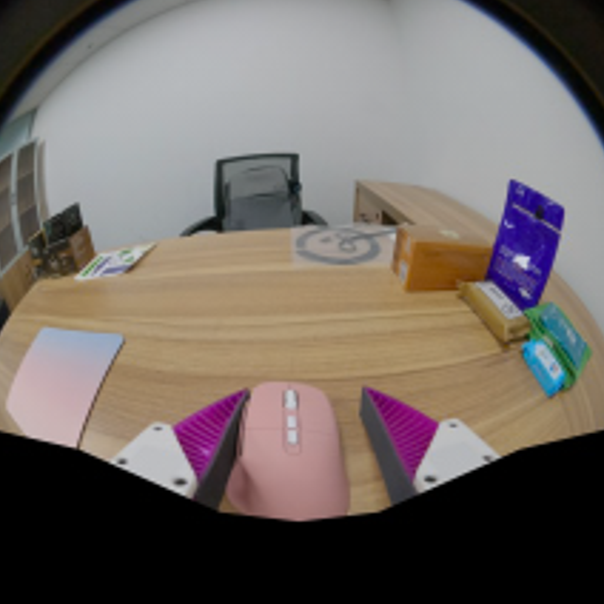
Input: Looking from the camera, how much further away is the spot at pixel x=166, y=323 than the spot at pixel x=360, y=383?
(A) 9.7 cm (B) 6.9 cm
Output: B
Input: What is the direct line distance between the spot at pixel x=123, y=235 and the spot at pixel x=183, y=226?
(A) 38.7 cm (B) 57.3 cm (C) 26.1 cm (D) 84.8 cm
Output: B
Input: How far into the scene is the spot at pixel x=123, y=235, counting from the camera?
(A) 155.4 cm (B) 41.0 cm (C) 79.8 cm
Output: A
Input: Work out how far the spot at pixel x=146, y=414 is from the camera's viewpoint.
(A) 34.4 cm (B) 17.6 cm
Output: B
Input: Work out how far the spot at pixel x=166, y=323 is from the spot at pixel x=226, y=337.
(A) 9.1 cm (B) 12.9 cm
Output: A
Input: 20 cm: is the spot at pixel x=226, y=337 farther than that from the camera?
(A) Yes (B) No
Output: A
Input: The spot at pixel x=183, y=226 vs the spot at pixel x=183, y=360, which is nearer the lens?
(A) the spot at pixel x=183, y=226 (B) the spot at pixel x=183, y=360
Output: B
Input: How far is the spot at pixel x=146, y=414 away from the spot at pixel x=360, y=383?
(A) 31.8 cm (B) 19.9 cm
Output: B
